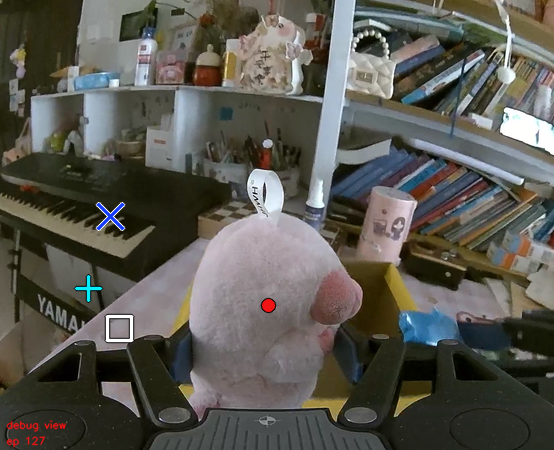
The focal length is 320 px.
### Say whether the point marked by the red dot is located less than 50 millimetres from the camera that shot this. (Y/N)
N

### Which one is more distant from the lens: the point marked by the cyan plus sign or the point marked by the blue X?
I think the point marked by the cyan plus sign.

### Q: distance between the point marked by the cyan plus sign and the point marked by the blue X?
Somewhere around 727 millimetres.

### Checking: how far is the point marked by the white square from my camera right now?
I'd say 376 millimetres.

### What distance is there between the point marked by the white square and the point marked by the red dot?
~361 millimetres

